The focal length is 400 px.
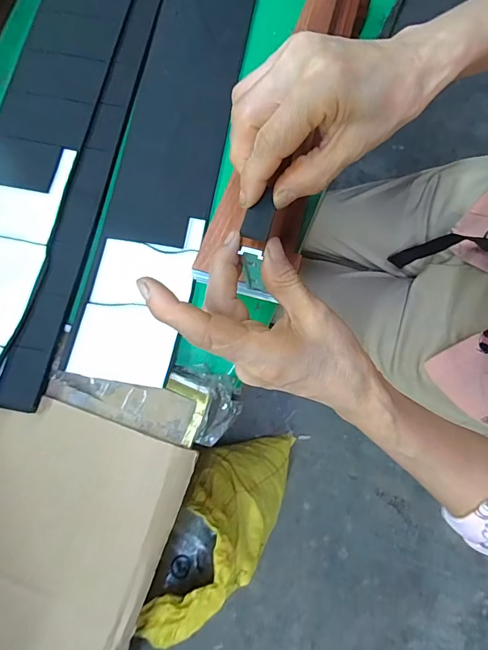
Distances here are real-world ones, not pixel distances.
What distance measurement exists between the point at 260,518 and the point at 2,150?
747 mm

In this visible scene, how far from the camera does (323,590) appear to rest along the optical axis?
99.7 cm

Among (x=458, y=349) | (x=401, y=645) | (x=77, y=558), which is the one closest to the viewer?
(x=77, y=558)

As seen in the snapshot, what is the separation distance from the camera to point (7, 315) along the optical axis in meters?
0.387

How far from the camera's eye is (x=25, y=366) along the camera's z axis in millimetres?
381

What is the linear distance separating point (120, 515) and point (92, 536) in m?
0.026

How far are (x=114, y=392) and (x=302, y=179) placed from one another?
27.1 centimetres

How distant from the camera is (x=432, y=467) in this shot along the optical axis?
0.830ft

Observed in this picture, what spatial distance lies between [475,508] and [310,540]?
83.8 centimetres

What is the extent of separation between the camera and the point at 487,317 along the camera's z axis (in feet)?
1.259

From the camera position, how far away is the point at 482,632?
37.02 inches

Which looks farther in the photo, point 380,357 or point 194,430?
point 380,357

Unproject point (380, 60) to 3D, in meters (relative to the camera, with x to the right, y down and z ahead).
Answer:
(0.068, -0.130, 0.173)

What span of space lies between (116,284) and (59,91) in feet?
0.675

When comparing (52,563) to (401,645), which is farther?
(401,645)

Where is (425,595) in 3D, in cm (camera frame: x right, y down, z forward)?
(43.5, 61.1, 97.7)

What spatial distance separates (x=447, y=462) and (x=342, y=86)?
230mm

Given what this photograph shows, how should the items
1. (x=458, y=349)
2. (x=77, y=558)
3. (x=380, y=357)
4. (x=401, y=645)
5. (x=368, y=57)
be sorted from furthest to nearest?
(x=401, y=645), (x=380, y=357), (x=458, y=349), (x=77, y=558), (x=368, y=57)

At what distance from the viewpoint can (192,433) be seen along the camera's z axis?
14.72 inches

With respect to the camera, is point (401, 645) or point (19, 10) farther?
point (401, 645)

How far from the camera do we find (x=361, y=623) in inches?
38.48

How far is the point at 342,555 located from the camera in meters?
1.004

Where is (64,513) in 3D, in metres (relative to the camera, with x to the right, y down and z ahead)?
(-0.143, 0.149, 0.377)
